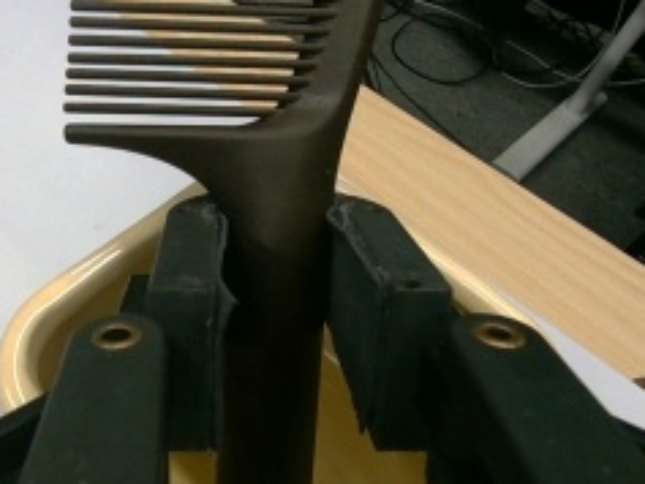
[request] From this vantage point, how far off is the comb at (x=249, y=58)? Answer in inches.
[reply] roughly 3.3 inches
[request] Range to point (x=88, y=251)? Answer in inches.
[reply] roughly 9.0 inches
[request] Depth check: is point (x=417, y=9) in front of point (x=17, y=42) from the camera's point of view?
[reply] no
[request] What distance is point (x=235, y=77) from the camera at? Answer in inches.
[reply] roughly 3.3 inches
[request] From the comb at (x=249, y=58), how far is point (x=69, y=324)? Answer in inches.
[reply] roughly 2.3 inches
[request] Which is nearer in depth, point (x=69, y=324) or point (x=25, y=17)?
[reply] point (x=69, y=324)
